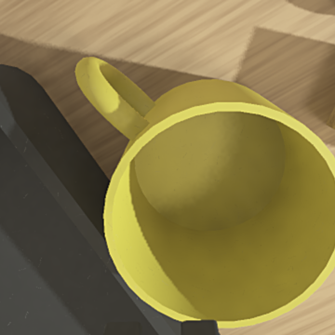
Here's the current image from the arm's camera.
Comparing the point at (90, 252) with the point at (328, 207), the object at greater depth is the point at (90, 252).
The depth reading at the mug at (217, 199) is 9.6 inches.
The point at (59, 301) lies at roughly 10.5 inches from the camera.
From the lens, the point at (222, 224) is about 9.7 inches away.
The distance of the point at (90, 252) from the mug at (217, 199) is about 3.2 inches.
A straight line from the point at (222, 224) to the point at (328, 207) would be 3.4 inches long.
